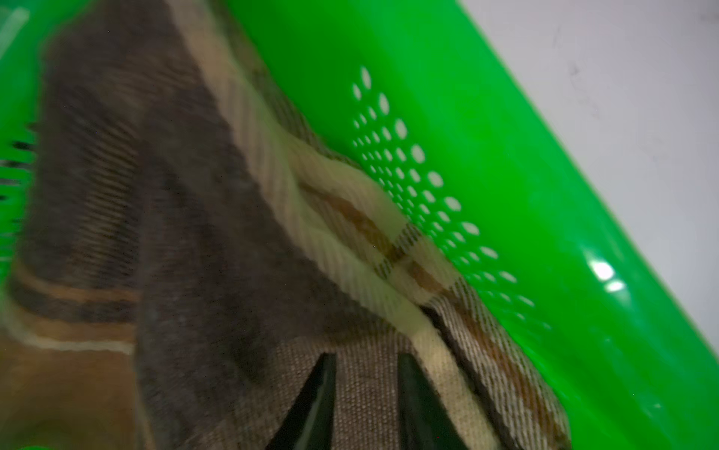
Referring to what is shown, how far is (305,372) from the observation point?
0.10m

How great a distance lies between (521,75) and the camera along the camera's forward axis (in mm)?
132

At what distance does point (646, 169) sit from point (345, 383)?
0.596 ft

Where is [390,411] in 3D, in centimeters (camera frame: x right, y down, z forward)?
(1.2, 6.9, 10.0)

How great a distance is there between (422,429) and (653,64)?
0.629 ft

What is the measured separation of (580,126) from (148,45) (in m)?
0.19

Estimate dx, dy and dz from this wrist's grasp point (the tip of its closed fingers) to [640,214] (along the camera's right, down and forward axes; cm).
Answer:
(14.9, -5.5, 4.0)

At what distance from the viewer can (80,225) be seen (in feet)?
0.28

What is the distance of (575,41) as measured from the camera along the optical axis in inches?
5.07

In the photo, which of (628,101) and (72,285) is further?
(628,101)

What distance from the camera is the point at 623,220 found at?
0.14 metres

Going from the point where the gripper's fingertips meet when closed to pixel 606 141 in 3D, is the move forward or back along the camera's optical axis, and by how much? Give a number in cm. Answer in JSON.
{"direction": "forward", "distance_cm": 3.7}

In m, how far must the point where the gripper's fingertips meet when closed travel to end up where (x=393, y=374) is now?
0.01

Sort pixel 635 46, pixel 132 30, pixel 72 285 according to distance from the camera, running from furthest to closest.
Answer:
pixel 635 46, pixel 72 285, pixel 132 30

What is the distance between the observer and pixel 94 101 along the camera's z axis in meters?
0.07

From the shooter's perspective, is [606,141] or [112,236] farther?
[606,141]

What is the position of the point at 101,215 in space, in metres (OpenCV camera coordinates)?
(-0.090, -0.003, 0.087)

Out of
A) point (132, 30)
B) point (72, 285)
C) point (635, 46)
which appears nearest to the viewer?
point (132, 30)

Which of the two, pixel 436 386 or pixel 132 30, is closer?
pixel 132 30

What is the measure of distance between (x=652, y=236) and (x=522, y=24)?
127 millimetres

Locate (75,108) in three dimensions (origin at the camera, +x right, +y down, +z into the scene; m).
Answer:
(-0.084, -0.032, 0.074)

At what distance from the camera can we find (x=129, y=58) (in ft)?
0.24

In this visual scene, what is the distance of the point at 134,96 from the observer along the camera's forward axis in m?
0.07

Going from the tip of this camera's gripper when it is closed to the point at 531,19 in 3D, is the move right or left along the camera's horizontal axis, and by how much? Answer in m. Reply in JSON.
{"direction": "right", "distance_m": 0.087}

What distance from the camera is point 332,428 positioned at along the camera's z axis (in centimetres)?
8.4

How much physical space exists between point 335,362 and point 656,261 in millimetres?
178
